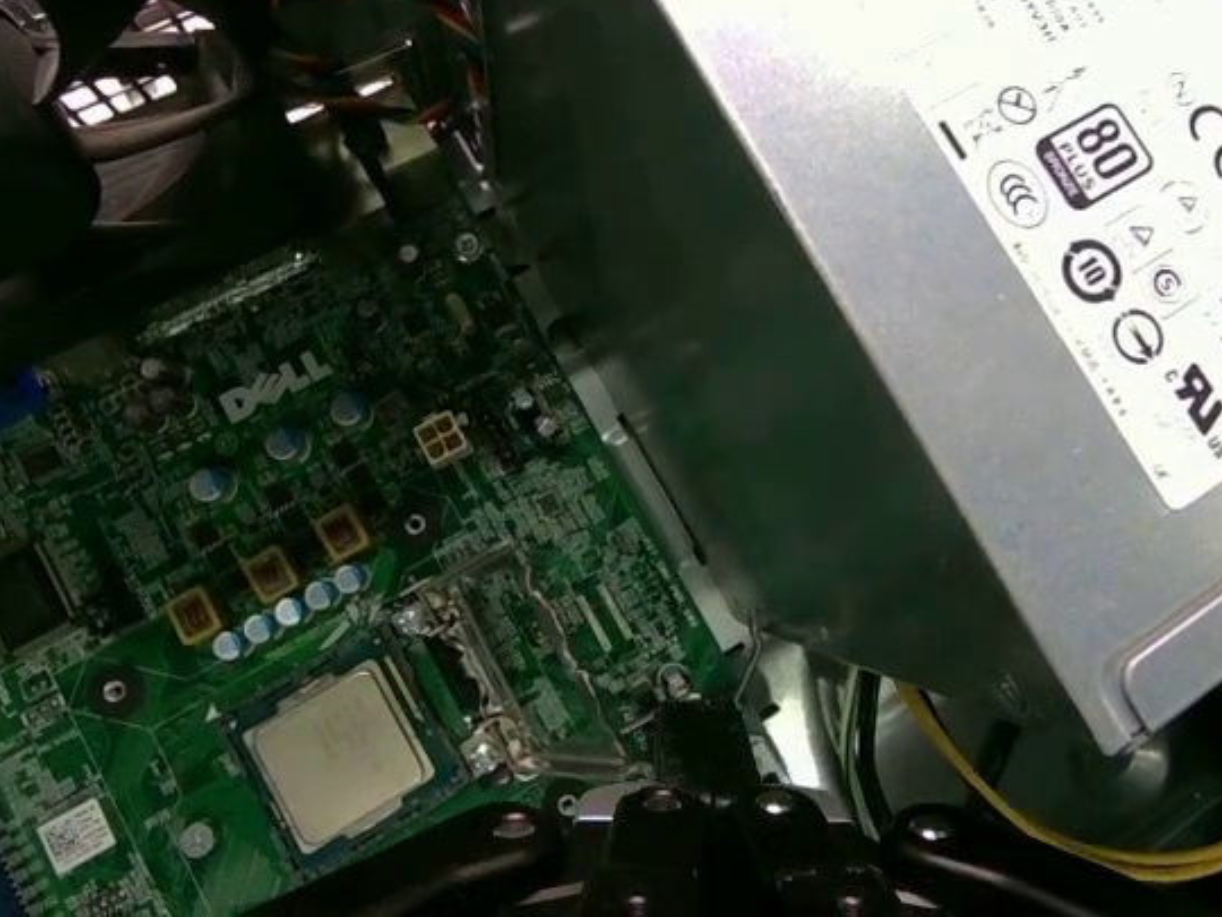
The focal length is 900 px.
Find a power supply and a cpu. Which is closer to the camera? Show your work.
Power supply: pixel (942, 216), depth ≈ 9.2 cm
Cpu: pixel (336, 750), depth ≈ 19.9 cm
Compare the depths: 9.2 < 19.9
Closer to the camera: power supply
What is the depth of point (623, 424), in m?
0.231
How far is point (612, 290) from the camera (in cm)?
17.6
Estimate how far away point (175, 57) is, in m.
0.153
